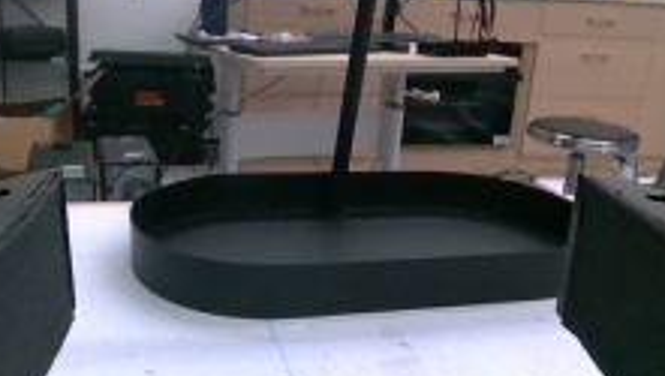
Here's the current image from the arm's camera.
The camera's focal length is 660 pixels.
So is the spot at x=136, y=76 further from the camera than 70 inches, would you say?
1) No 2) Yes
2) Yes
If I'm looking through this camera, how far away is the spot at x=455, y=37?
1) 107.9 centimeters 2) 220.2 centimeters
2) 220.2 centimeters
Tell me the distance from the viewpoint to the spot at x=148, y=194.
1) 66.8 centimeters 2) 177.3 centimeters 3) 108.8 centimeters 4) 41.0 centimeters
4) 41.0 centimeters
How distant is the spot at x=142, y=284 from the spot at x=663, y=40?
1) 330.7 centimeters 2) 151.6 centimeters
1) 330.7 centimeters
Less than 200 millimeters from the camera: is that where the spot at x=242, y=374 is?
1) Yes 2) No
2) No
